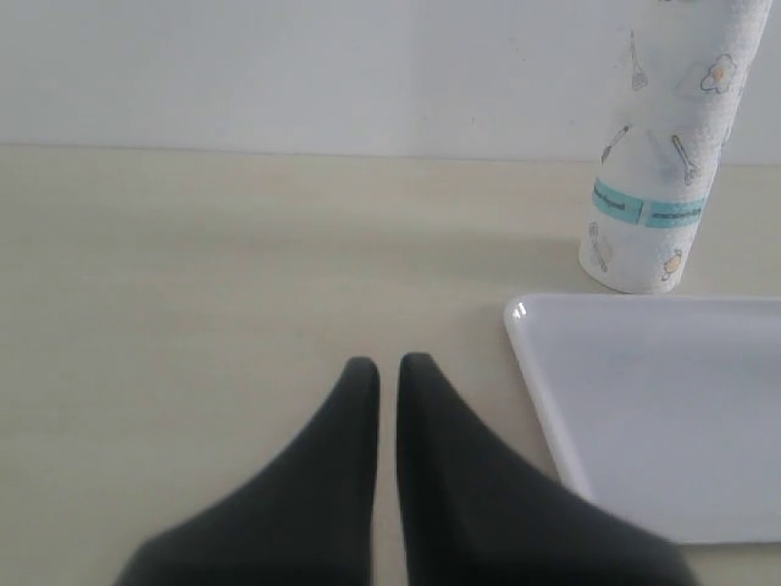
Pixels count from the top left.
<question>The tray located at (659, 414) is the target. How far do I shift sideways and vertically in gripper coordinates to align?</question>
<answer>Move 0.161 m right and 0.139 m down.</answer>
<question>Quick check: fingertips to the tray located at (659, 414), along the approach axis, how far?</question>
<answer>0.208 m or so.</answer>
